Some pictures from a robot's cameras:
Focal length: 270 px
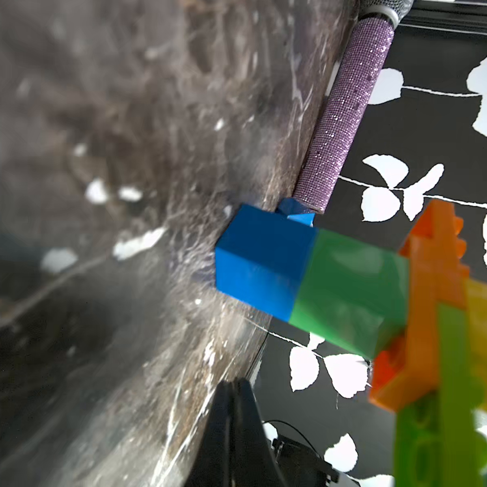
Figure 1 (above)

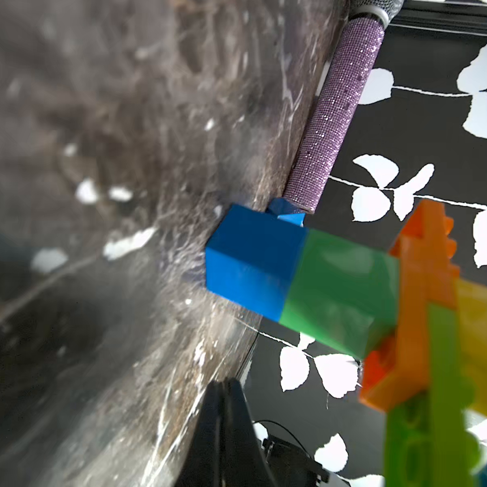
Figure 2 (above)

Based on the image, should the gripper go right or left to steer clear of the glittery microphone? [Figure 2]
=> left
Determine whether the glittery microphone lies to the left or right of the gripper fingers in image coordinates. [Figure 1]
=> right
